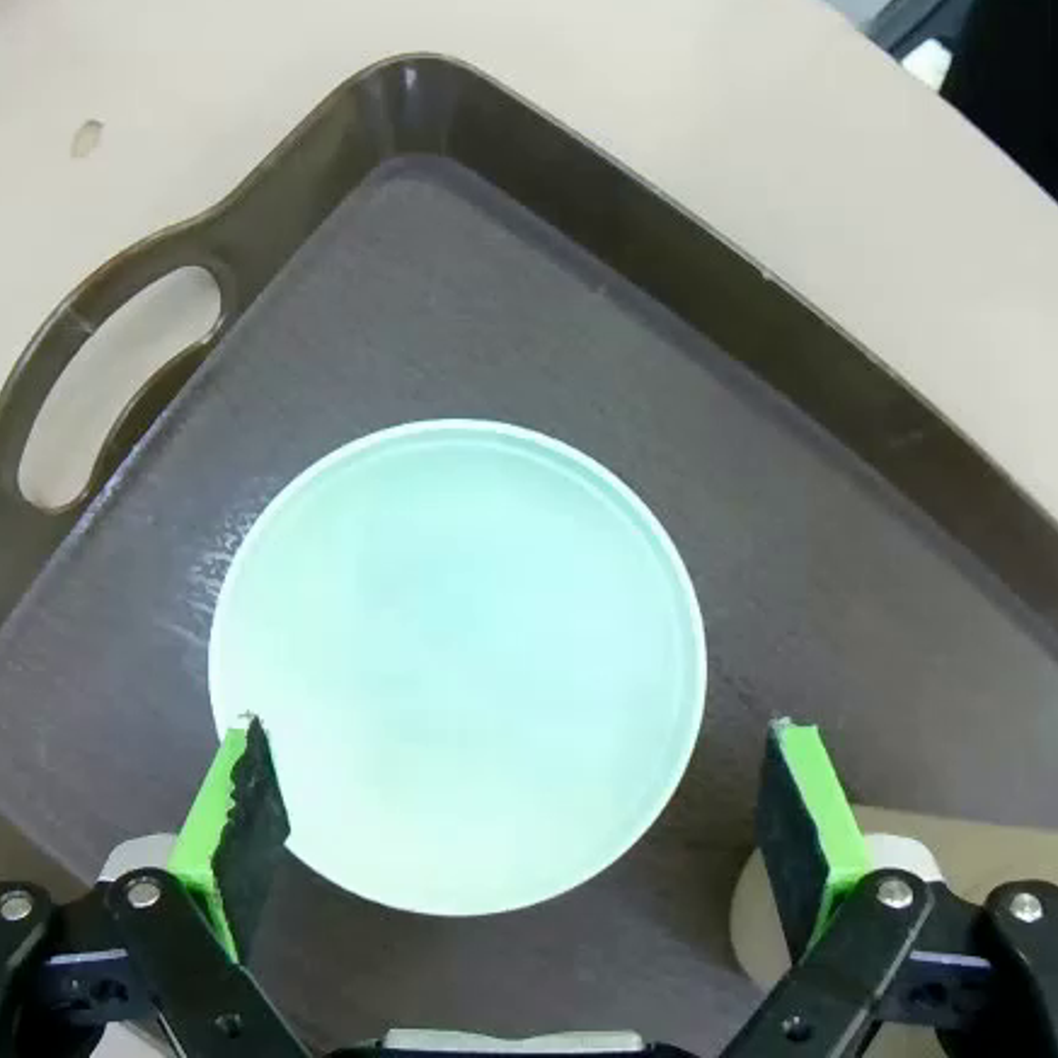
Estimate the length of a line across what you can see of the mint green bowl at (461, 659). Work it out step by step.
Physical span ≈ 11.3 cm
Edges: (330, 453), (595, 875)
Span in the image = sqrt((595 - 330)^2 + (875 - 453)^2) = 498 px
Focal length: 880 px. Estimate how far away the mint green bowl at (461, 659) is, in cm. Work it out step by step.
Distance from the camera = focal length * physical span / span in the image = 880 * 11.3 / 498 = 20.0 cm
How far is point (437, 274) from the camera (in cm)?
26.3
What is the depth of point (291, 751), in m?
0.18
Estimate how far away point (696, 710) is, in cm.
19.3
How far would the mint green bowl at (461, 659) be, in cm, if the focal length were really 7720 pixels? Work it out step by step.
Distance from the camera = focal length * physical span / span in the image = 7720 * 11.3 / 498 = 175.2 cm
